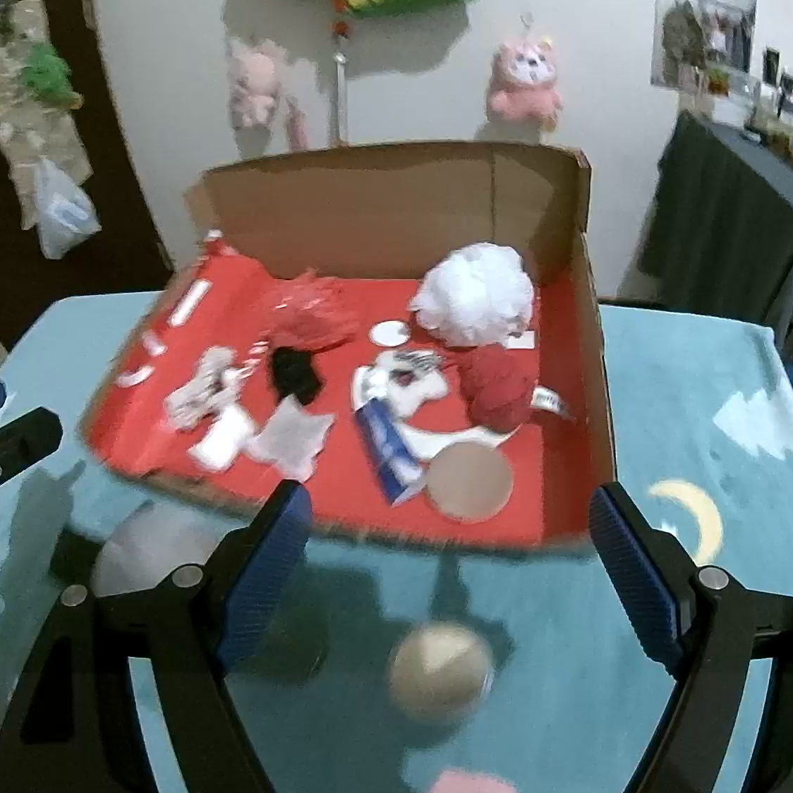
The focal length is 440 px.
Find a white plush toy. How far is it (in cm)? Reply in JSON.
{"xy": [476, 299], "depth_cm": 31.1}
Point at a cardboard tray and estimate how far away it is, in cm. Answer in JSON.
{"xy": [370, 210], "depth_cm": 36.3}
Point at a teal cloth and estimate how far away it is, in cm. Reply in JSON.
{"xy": [570, 713], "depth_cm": 16.7}
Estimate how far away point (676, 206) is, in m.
0.97
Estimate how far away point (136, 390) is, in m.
0.29
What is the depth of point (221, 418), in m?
0.28
